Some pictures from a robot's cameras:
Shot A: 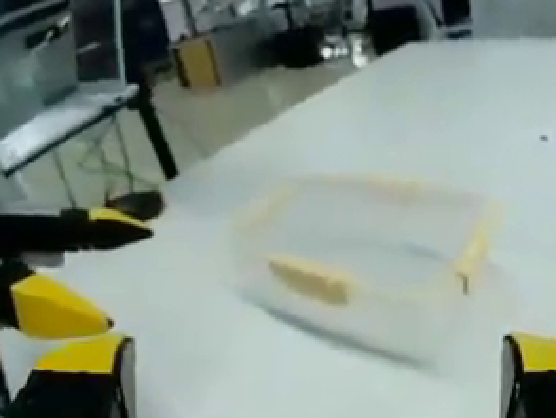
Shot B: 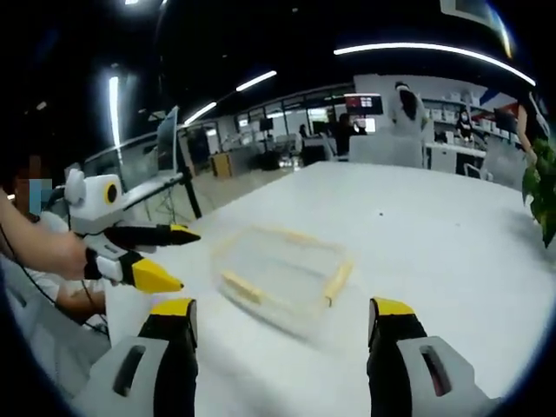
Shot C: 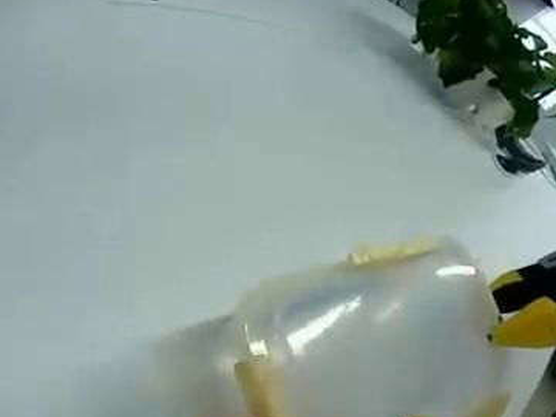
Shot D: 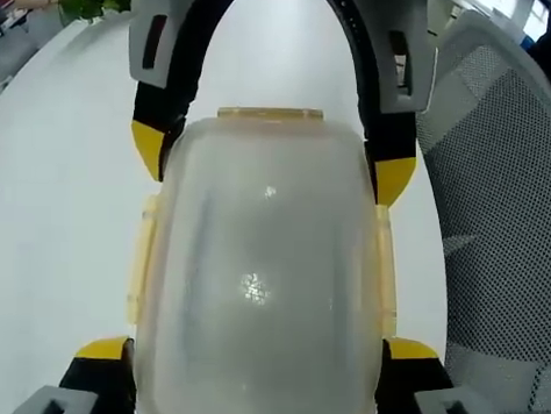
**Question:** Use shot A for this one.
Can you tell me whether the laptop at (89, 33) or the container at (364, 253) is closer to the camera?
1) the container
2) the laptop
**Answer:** 1

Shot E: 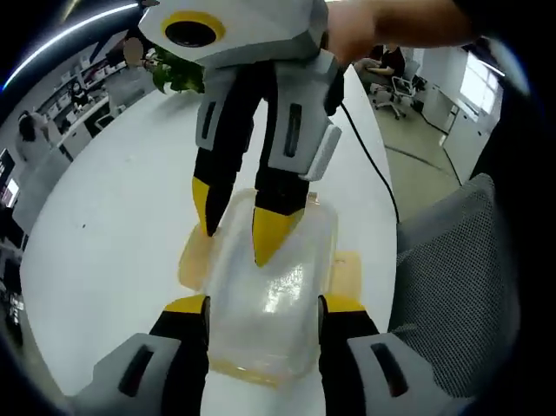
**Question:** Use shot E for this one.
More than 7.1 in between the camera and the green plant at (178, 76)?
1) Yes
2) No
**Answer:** 1

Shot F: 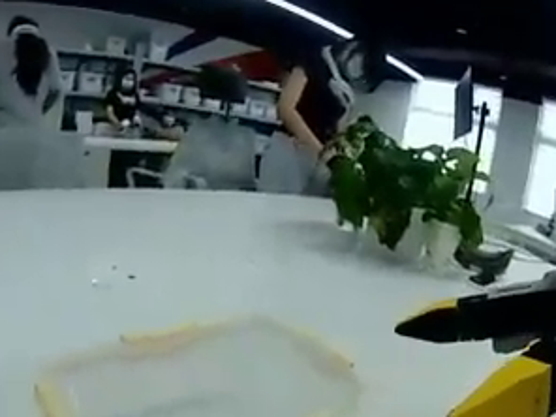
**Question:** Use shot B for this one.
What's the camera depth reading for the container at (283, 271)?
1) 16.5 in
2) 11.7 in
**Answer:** 2

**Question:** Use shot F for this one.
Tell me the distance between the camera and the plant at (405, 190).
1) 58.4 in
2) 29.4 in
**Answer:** 2

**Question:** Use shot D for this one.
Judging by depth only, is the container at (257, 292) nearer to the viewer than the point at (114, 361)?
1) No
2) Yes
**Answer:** 1

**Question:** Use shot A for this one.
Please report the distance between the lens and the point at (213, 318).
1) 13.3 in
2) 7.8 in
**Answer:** 1

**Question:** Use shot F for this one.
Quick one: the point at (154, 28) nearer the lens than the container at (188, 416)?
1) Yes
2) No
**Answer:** 2

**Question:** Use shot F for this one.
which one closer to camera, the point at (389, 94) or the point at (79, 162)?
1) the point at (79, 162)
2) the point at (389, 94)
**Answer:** 1

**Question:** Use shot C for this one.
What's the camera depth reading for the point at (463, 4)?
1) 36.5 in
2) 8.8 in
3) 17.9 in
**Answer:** 3

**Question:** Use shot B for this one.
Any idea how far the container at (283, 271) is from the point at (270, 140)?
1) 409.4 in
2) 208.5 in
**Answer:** 2

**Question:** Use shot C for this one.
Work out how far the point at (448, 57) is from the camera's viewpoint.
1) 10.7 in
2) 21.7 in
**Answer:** 2

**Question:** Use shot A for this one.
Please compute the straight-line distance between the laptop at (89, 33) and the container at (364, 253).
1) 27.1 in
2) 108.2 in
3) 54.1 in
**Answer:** 1

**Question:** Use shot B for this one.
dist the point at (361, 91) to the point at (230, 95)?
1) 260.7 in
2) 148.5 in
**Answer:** 2

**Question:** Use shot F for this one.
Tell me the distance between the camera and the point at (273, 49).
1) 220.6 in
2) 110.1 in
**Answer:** 1

